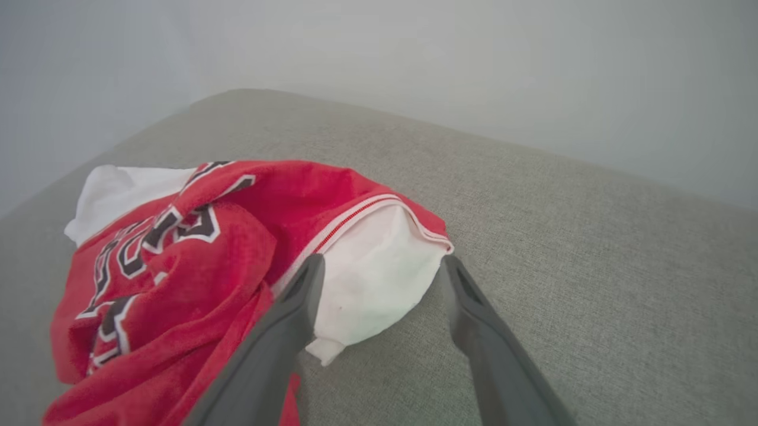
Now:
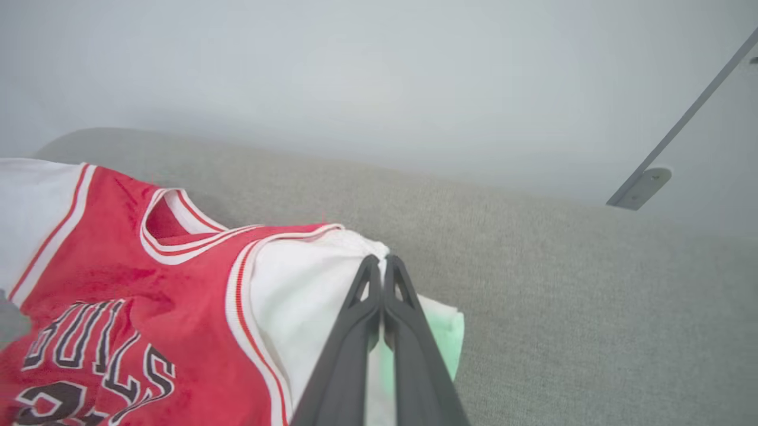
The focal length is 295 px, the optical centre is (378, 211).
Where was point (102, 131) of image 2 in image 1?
[276, 91]
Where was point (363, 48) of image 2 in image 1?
[605, 27]
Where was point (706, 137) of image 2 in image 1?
out of view
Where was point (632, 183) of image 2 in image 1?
out of view
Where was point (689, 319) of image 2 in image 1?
out of view
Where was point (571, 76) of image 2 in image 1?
out of view
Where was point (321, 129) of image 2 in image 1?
[500, 124]
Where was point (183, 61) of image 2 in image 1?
[375, 34]
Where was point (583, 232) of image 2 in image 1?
out of view
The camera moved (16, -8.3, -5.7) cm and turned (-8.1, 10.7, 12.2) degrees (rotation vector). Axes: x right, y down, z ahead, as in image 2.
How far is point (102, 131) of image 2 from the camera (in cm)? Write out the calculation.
Match in image 1: (276, 91)
Lens distortion: too large to triangulate
Estimated depth: about 48.2 cm
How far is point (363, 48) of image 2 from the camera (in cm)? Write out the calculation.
Match in image 1: (605, 27)
Lens distortion: too large to triangulate
Estimated depth: about 37.7 cm
